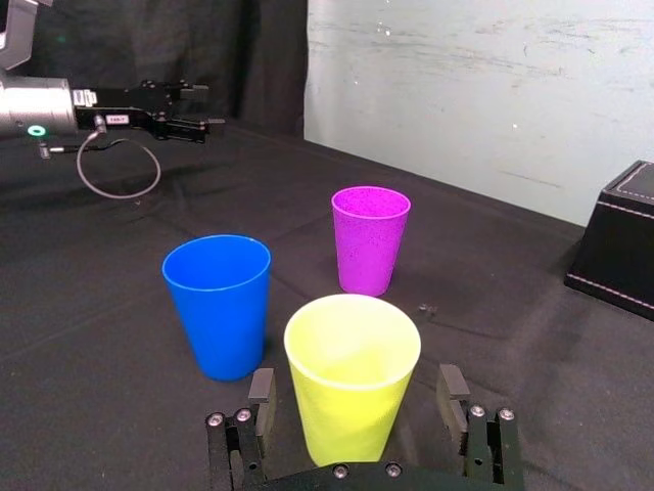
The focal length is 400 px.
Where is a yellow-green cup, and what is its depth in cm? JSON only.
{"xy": [353, 345], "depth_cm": 22.4}
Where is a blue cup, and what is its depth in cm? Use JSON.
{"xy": [217, 275], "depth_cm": 28.0}
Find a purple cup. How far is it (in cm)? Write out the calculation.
Position in the image: (371, 266)
Edges: (336, 241), (400, 241)
Size in pixels = 400 − 336 = 64 px
Real size ≈ 5.0 cm
Depth = focal length × real size ÷ size in pixels = 400 × 5.0 ÷ 64 = 31.2 cm
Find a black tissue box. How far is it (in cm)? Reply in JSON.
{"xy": [611, 270], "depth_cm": 34.1}
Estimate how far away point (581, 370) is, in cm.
28.3
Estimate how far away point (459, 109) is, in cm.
80.3
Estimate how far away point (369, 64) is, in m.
0.92
